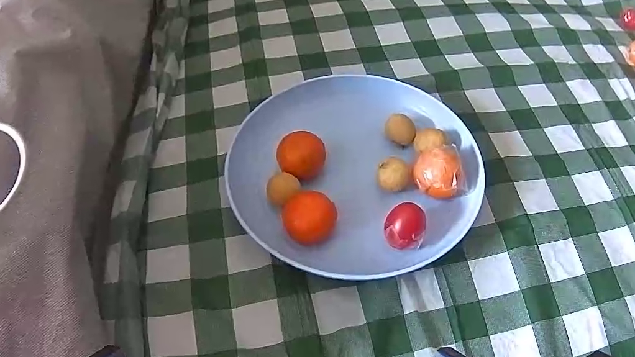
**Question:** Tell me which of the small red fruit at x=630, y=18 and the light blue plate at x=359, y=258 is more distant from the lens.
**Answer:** small red fruit

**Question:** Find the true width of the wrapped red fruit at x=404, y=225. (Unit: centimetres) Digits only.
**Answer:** 3.0

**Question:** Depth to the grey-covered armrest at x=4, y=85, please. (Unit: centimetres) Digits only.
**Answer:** 26.0

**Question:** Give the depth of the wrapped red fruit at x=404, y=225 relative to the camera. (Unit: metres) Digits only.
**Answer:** 0.307

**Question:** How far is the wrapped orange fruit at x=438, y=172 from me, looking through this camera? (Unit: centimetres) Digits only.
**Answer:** 32.0

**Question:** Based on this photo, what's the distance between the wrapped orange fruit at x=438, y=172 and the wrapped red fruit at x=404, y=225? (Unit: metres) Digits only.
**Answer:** 0.051

